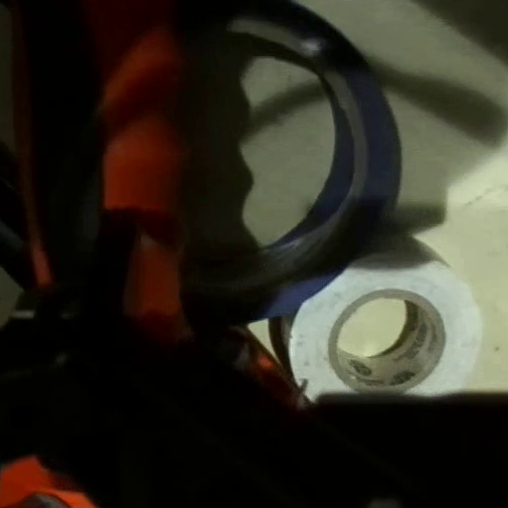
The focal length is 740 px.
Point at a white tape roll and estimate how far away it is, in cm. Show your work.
Position in the image: (424, 366)
Endpoints: (290, 324), (481, 319)
Span in the image = √((481 − 290)² + (324 − 319)²) = 191 px
True span ≈ 5.8 cm
Distance = focal length × true span / span in the image = 740 × 5.8 / 191 = 22.5 cm
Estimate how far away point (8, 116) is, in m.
0.214
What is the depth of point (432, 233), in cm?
23.5
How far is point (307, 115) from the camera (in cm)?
22.1
